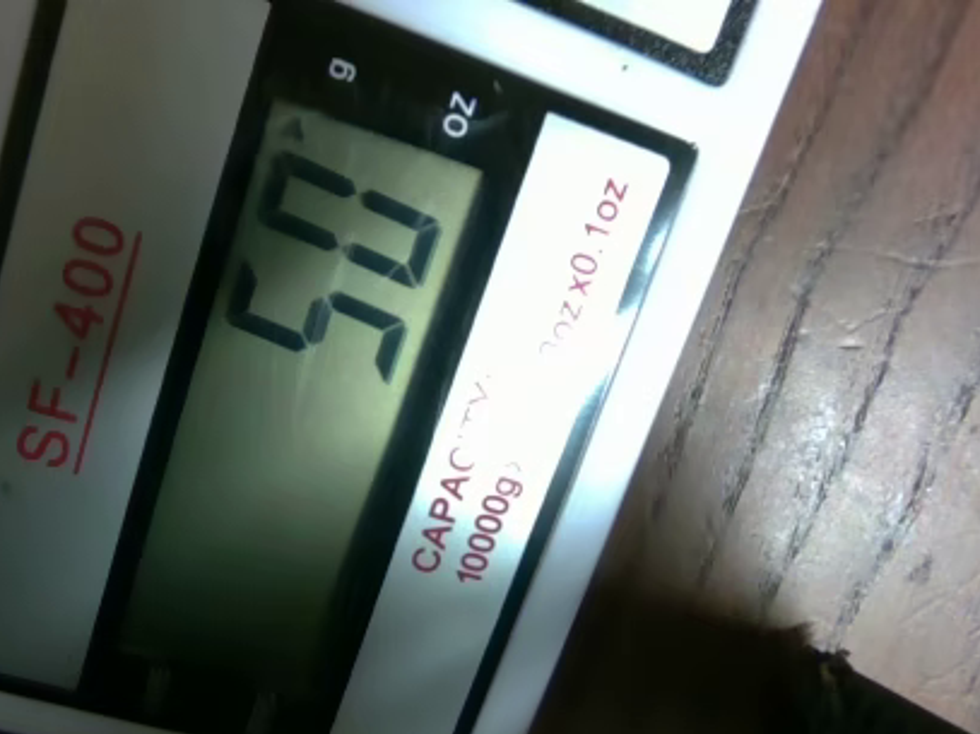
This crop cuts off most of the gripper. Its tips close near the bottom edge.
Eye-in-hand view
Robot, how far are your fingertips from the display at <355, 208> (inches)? 2.4
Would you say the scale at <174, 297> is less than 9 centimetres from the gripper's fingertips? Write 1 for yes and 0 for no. 1
